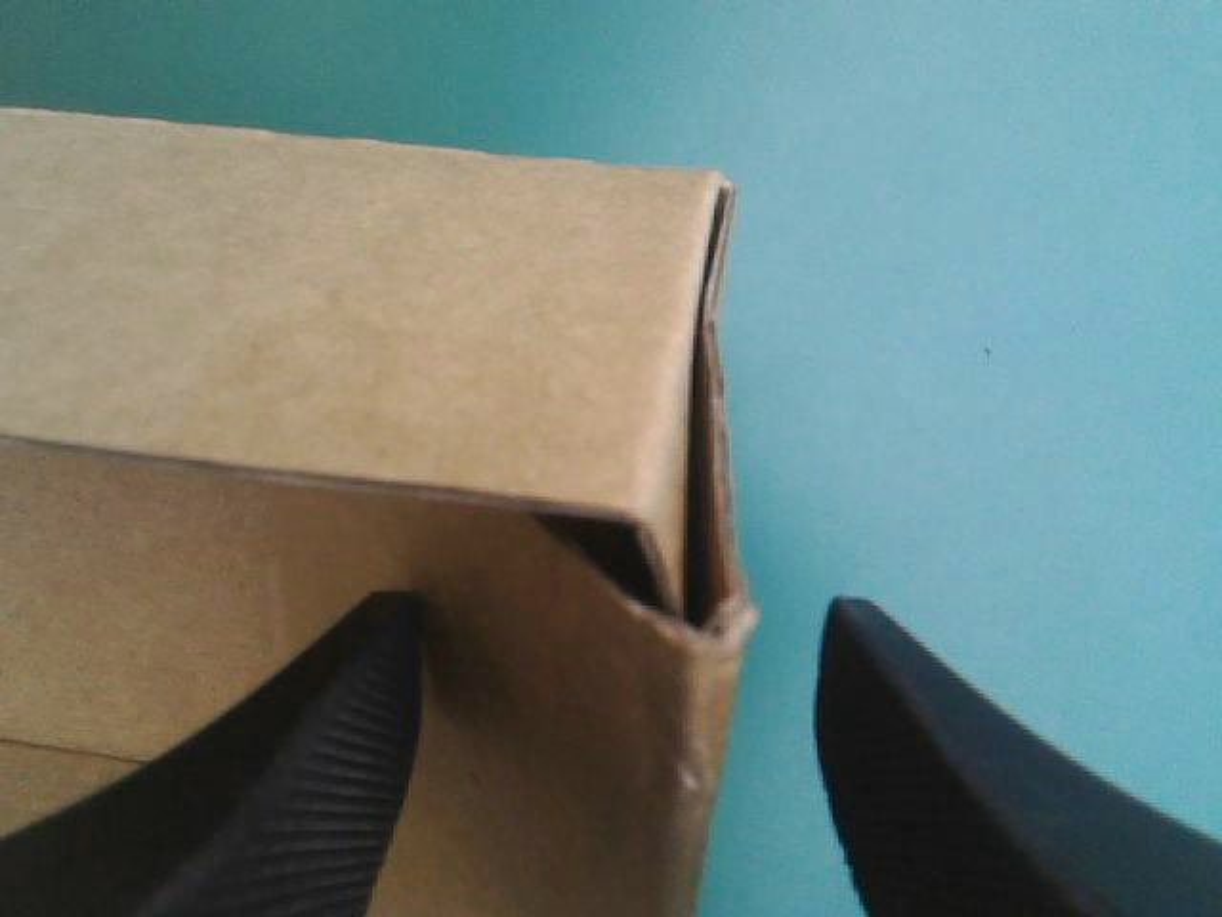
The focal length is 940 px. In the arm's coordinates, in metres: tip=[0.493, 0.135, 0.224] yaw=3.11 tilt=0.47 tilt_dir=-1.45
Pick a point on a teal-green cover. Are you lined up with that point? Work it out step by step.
Teal-green cover: at (993, 289)
Going straight down, the gripper lands at: (648, 584)
Offset right in the picture ≈ 0.090 m
Offset up in the picture ≈ 0.081 m
Picture right, in the arm's axes = (cos(yaw), sin(yaw)) = (cos(3.11), sin(3.11)) = (-1.000, 0.032)
Picture up, in the arm's axes = (-sin(yaw), cos(yaw)) = (-0.032, -1.000)
Move = offset right × picture right + offset up × picture up = 0.090 × (-1.000, 0.032) + 0.081 × (-0.032, -1.000) = (-0.093, -0.078) m
Target = tip + move = (0.493, 0.135) + (-0.093, -0.078) = (0.400, 0.057) m
Length of the move = √((-0.093)² + (-0.078)²) = 0.121 m
Lined up (within 0.02 m)? 0.121 ≥ 0.02, so no
